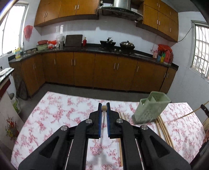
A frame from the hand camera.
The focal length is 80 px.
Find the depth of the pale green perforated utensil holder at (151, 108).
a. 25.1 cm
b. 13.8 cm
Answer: a
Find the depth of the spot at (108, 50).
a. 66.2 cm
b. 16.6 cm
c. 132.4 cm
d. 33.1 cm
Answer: c
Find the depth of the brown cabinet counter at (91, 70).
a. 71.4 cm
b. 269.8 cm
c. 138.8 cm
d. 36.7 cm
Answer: c
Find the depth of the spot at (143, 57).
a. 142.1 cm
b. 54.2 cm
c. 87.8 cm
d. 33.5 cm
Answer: a
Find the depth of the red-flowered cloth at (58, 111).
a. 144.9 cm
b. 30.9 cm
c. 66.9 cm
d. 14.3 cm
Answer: b
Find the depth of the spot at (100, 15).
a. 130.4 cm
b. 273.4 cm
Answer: a
